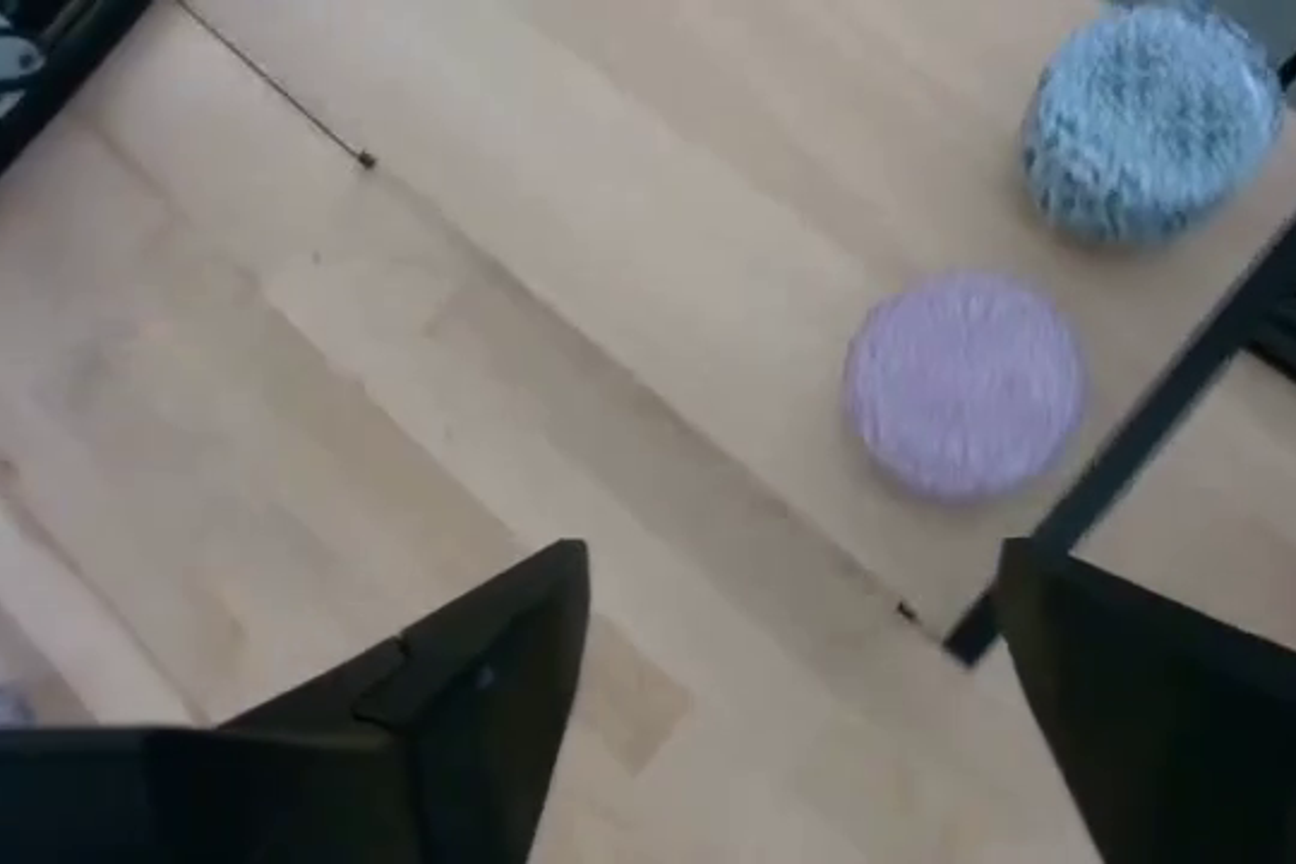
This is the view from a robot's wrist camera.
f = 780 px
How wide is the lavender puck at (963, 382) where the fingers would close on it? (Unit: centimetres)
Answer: 6.2cm
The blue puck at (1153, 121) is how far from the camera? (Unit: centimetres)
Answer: 21.1cm
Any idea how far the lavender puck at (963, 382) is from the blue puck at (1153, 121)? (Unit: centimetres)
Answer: 9.1cm
